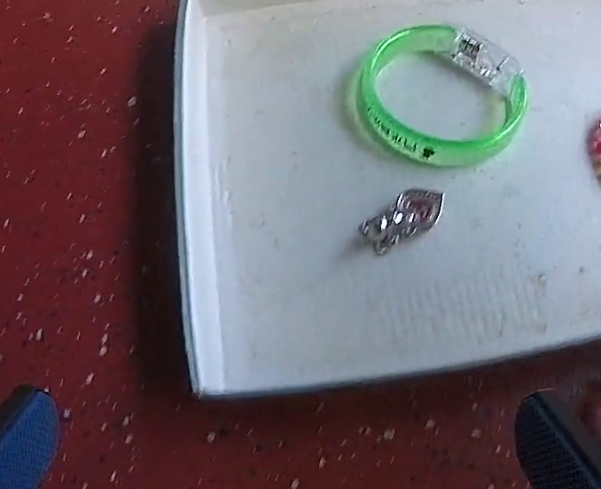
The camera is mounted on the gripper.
Which is nearer to us in this shot, the spot at pixel <543, 31> or the spot at pixel <464, 350>? Should be the spot at pixel <464, 350>.
Measure how far the spot at pixel <464, 350> and the spot at pixel <267, 66> are from each other. Approximately 157 mm.
Find the distance between the spot at pixel <523, 206> and the camera. Estimated at 210 mm.
The spot at pixel <470, 72> or the spot at pixel <1, 4>, farther from camera? The spot at pixel <1, 4> is further.
Quick one: the spot at pixel <18, 411> nearer the lens than the spot at pixel <267, 66>? yep
Let me check the distance from the spot at pixel <1, 4> to the spot at pixel <470, 72>. About 298 mm, straight-line.
Give the 3D distance separating the spot at pixel <523, 206> and the spot at pixel <18, 411>. Roughly 193 mm.
